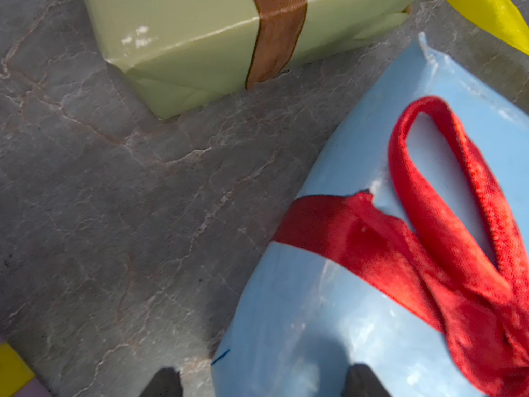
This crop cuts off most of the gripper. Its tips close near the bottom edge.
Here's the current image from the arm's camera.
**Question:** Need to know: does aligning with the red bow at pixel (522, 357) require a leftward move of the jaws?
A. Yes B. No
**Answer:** B

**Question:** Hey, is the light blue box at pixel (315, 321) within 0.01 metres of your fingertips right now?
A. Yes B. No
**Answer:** B

